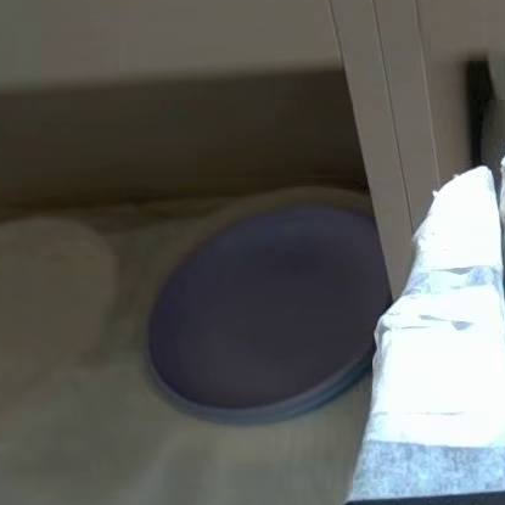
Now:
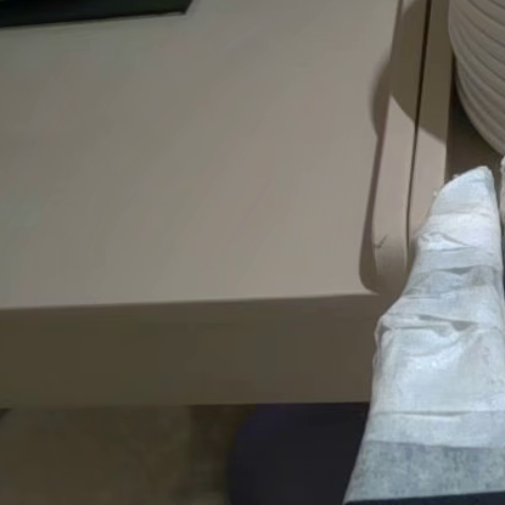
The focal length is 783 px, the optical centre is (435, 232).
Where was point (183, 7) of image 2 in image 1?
out of view
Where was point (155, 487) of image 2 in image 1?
[65, 350]
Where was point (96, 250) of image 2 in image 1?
out of view
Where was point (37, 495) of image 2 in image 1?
out of view
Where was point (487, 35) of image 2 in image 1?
out of view
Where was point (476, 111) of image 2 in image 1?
out of view
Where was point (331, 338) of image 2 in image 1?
out of view
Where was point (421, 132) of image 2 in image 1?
out of view
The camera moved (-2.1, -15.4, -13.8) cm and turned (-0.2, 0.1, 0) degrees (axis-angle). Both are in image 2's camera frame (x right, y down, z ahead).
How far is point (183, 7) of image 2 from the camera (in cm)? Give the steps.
Same point in image 1: out of view, so can't triangulate
Depth ≈ 54.6 cm
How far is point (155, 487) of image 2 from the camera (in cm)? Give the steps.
Same point in image 1: (65, 350)
Lens distortion: small
With the camera's turn undone = (65, 350) rotated by (0.2, -0.1, 0) degrees = (64, 347)
Disparity in y = 347 - 487 = -140 px
Pixels from centre = 347 - 232 = 115 px
Depth = (focal length · move down - pixels from centre · move ahead) / disparity = (783 · (-15.4) - 115 · (-13.8)) / (-140) = (-12058.2 - (-1587)) / (-140) = -10471.2 / (-140) = 74.8 cm
